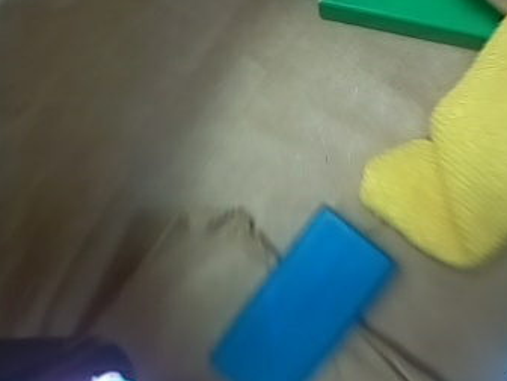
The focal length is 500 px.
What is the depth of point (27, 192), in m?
0.145
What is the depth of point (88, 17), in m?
0.135
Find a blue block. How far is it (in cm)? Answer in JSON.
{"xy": [332, 271], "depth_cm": 15.5}
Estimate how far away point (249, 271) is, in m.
0.174
